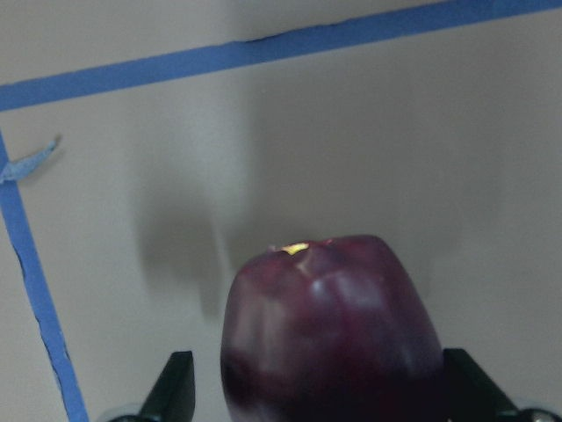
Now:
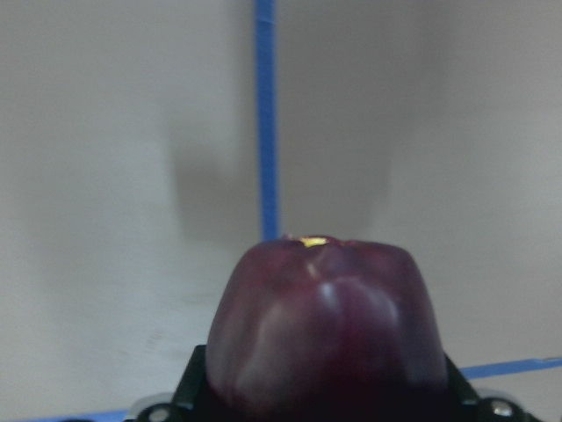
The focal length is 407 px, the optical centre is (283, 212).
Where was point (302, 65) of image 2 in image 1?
out of view
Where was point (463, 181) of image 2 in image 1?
out of view
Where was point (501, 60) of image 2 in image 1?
out of view
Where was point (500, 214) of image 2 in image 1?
out of view
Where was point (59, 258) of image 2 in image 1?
hidden
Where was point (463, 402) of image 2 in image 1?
on the gripper
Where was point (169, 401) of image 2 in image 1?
on the gripper
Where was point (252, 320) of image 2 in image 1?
moved
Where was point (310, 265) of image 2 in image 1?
moved
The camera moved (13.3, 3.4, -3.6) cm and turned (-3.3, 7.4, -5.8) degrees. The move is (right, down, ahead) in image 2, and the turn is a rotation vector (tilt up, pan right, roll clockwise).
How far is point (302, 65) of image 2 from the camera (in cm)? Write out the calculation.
Same point in image 1: out of view, so can't triangulate
Estimated depth ~ 20.5 cm
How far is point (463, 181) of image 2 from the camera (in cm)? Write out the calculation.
Same point in image 1: out of view, so can't triangulate
Estimated depth ~ 23.3 cm
